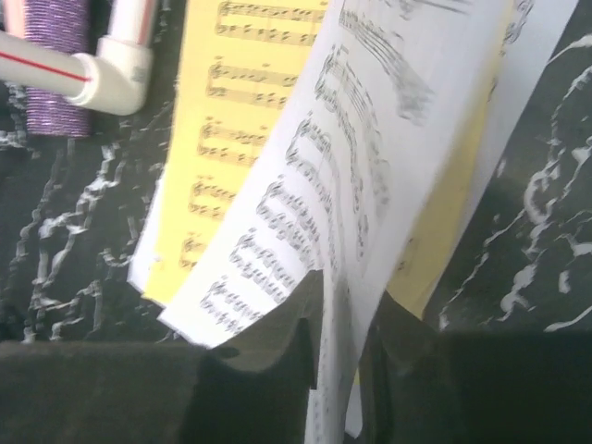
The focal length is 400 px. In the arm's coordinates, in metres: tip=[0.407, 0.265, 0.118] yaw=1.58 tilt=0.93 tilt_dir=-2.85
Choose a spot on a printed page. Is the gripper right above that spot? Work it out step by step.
Printed page: pixel (246, 39)
Going straight down, the gripper lands at: (395, 257)
Error right in the image ≈ -0.099 m
Error up in the image ≈ 0.144 m
Image right, in the arm's axes = (cos(yaw), sin(yaw)) = (cos(1.58), sin(1.58)) = (-0.009, 1.000)
Image up, in the arm's axes = (-sin(yaw), cos(yaw)) = (-1.000, -0.009)
Move = error right * image right + error up * image up = -0.099 * (-0.009, 1.000) + 0.144 * (-1.000, -0.009) = (-0.143, -0.100) m
Target = tip + move = (0.407, 0.265) + (-0.143, -0.100) = (0.264, 0.165) m
Length of the move = sqrt((-0.143)^2 + (-0.100)^2) = 0.174 m
Lined up (within 0.02 m)? 0.174 >= 0.02, so no
